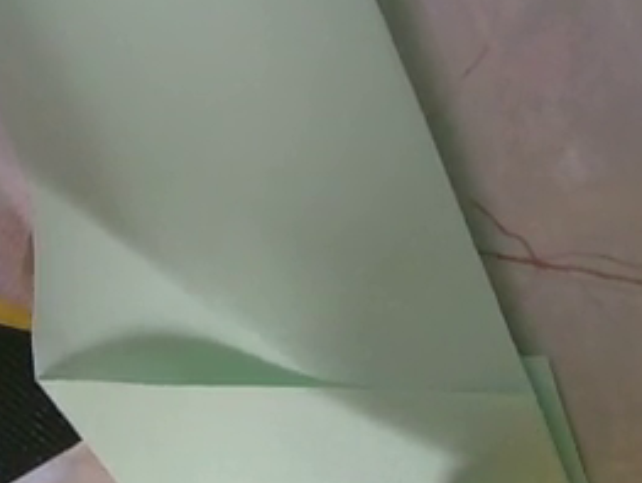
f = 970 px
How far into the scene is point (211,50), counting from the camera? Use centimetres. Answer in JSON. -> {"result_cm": 9.9}
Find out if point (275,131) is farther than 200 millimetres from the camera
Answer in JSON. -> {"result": false}
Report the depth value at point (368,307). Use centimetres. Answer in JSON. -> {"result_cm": 9.5}
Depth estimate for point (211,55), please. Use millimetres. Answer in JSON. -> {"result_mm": 99}
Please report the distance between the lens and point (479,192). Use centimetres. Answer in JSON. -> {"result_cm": 8.3}
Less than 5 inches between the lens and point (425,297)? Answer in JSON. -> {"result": true}
